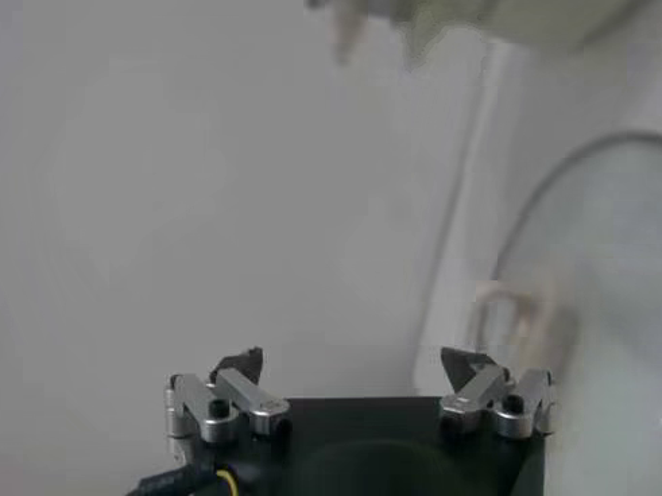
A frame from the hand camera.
How long would a straight line from the point at 263,375 to the point at 233,62 be? I need it in centimeters. Format: JSON
=> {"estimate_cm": 47.9}
If you measured straight from the point at 618,148 to the point at 175,167 with a ruler, what would you get? I need it in centimeters. Format: JSON
=> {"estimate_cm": 56.5}
Using depth, how far is the point at 318,155 from the point at 61,85? I need it in centimeters. Format: JSON
=> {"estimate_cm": 39.2}
Which one is more in the foreground, the point at 448,440 or the point at 61,85? Format: JSON
=> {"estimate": "point at 448,440"}
how about the point at 618,148, is it farther than 60 centimeters from the camera
Format: JSON
=> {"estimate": false}
